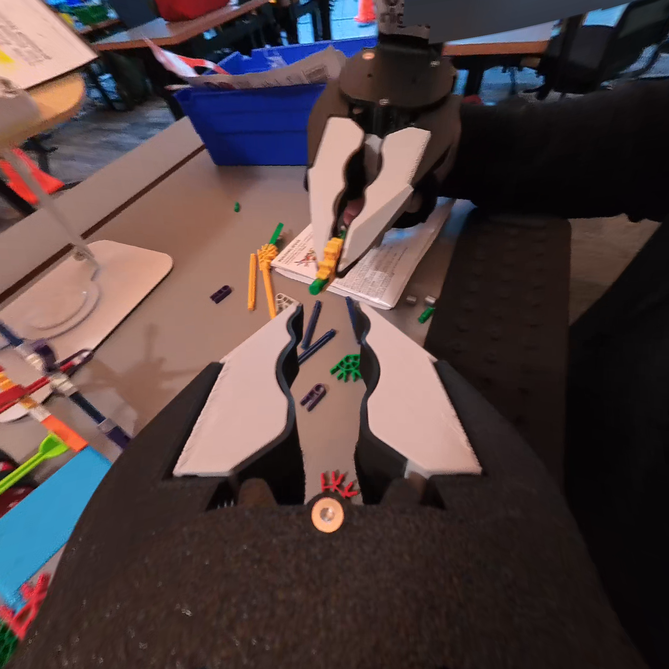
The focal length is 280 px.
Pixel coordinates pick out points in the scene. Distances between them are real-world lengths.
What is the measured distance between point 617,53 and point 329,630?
2165mm

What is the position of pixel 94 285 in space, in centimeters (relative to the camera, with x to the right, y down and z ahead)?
(-28.5, -5.8, 33.4)

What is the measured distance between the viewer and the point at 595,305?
10.01 inches

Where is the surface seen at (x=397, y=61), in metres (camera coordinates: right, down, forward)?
(0.040, -0.175, 0.180)

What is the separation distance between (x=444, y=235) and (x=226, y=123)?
36.8cm

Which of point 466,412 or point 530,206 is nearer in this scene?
point 466,412

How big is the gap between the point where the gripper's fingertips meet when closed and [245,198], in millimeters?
355

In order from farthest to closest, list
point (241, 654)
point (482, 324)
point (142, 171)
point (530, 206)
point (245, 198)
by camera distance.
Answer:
point (142, 171)
point (245, 198)
point (530, 206)
point (482, 324)
point (241, 654)

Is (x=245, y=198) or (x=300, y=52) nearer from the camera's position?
(x=245, y=198)

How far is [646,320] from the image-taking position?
182mm

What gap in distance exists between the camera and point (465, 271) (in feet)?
0.856

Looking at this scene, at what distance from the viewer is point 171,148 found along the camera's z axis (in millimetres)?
562

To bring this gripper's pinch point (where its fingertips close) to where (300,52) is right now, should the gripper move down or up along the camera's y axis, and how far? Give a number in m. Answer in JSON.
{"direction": "up", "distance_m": 0.474}

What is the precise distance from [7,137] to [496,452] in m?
0.382

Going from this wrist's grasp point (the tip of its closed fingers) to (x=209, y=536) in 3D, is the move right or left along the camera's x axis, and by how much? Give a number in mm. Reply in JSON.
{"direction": "left", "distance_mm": 22}

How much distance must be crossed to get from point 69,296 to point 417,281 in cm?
39.2

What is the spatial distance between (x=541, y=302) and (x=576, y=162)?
14.5 centimetres

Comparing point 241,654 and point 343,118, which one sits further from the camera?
point 343,118

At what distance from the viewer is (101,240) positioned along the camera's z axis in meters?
0.396

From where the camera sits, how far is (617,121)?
0.243m

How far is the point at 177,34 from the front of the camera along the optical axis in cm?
156.8

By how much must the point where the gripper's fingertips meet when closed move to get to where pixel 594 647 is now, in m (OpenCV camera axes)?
(0.035, 0.058, -0.114)

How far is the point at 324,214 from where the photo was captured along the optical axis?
16.2cm

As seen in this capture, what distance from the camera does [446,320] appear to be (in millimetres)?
235

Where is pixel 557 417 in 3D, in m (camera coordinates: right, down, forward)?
(0.143, 0.053, 0.180)

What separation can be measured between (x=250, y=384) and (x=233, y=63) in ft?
2.206

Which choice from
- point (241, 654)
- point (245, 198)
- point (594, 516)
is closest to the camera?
point (241, 654)
